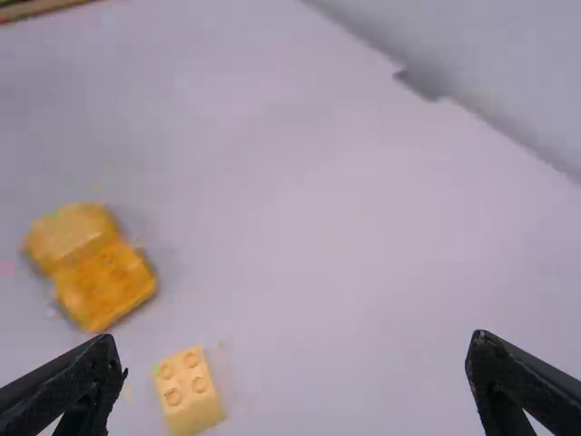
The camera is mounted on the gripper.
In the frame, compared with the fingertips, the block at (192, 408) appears lower.
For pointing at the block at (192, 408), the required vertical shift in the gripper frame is down.
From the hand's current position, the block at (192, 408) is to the left.
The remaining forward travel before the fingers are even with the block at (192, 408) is 7 centimeters.
